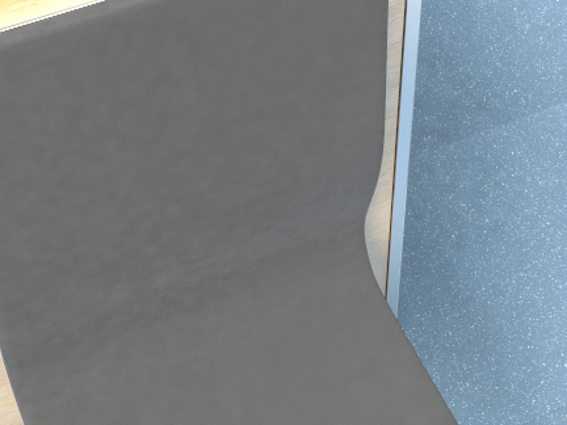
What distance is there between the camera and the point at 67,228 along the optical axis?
124cm

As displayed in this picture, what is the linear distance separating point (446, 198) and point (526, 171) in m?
0.16

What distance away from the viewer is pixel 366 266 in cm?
157

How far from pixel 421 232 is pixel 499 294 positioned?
0.17 meters

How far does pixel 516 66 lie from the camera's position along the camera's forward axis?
2.22 m

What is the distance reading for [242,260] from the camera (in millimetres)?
1462

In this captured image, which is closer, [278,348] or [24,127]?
[24,127]

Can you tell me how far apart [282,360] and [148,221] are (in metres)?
0.32

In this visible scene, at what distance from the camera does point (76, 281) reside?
1.31 m

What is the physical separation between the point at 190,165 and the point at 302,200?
184mm

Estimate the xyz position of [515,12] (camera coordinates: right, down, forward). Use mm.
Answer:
(452, -391, 2269)

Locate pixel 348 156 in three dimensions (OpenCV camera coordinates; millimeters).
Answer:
(76, -66, 1372)

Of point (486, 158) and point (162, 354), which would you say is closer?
point (162, 354)

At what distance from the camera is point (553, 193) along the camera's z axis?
2111 millimetres

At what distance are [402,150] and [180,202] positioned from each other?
36 cm

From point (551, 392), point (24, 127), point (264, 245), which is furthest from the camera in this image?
point (551, 392)

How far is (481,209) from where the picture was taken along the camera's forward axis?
6.81 ft

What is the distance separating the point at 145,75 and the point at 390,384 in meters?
0.57

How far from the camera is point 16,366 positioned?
1.41m

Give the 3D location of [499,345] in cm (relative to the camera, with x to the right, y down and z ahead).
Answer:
(36, 22, 198)

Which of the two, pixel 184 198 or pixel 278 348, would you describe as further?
pixel 278 348

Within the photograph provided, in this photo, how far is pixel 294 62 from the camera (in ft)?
4.05

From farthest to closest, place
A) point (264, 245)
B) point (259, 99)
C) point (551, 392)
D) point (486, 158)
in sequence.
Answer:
point (486, 158), point (551, 392), point (264, 245), point (259, 99)
